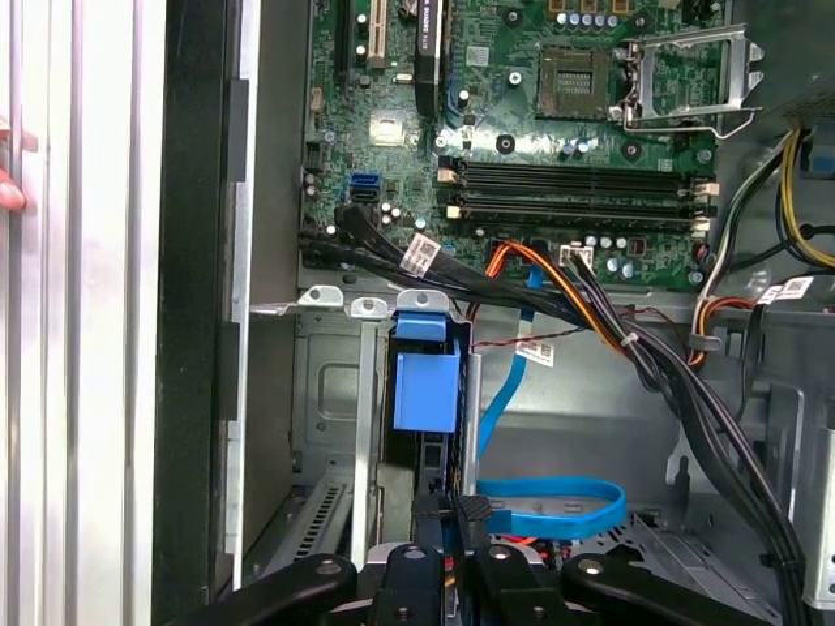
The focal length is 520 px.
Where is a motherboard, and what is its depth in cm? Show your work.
Pixel: (465, 118)
Opposite edges: (305, 128), (715, 146)
Apparent size = √((715 - 305)² + (146 - 128)²) = 410 px
Physical size ≈ 24.6 cm
Distance from the camera = focal length × physical size / apparent size = 520 × 24.6 / 410 = 31.2 cm
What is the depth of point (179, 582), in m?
0.165
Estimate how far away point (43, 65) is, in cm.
33.5
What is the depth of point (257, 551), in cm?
24.0
